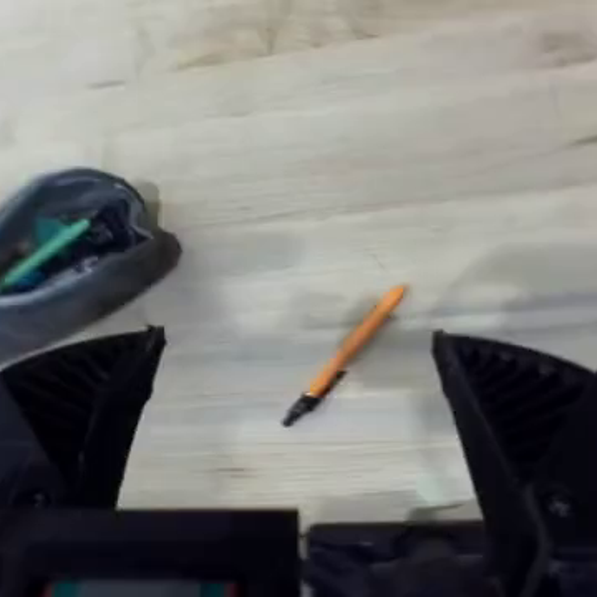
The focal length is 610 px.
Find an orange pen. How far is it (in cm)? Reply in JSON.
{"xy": [385, 307], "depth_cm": 47.0}
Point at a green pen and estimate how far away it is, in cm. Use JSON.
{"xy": [68, 234], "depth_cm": 48.7}
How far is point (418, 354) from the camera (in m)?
0.47
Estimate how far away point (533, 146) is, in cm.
45.4
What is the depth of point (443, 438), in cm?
46.6
